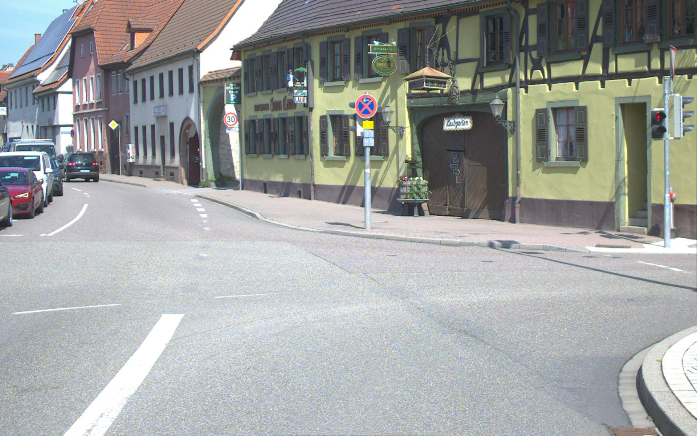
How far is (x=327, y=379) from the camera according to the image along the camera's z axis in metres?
10.1

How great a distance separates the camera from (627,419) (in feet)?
27.8

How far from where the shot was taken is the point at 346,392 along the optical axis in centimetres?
940

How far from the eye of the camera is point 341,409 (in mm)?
8601

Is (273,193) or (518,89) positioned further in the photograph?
(273,193)

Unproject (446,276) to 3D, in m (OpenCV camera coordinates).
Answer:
(1.63, 1.01, 20.24)

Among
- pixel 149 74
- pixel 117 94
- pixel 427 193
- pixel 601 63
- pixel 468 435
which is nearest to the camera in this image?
pixel 468 435

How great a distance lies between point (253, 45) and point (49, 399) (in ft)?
143

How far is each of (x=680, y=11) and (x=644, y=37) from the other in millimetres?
1640

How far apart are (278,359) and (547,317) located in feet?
14.6

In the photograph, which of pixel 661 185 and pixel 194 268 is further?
pixel 661 185

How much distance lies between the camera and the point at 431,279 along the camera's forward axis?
64.1ft

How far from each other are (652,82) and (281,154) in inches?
849

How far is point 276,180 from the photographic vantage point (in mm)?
49601

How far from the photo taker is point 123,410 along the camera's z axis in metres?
8.66

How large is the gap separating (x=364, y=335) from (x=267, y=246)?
565 inches

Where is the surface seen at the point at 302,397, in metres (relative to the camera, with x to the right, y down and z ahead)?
(-0.32, 1.35, 9.21)

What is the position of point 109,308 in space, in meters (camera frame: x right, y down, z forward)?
(-2.86, 1.13, 15.01)

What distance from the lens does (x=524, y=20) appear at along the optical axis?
3363 cm

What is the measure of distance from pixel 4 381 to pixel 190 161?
52225mm

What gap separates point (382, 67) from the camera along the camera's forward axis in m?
40.4

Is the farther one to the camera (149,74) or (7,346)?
(149,74)

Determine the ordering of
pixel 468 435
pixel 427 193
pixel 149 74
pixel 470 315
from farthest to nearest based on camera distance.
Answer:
pixel 149 74 > pixel 427 193 > pixel 470 315 > pixel 468 435
